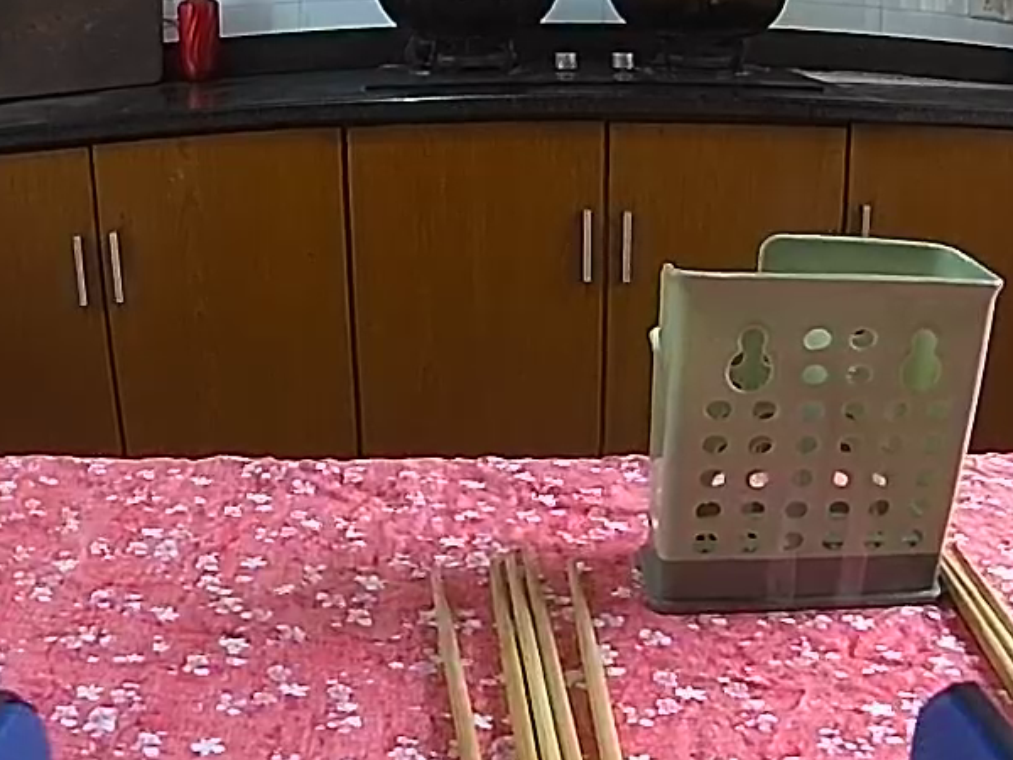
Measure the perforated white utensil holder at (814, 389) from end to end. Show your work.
True size: about 15.5 cm
Edges: (811, 606), (831, 236)
Size in the image = sqrt((831 - 811)^2 + (606 - 236)^2) = 371 px
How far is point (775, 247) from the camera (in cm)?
42.2
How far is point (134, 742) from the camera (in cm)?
33.4
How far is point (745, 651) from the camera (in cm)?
39.0
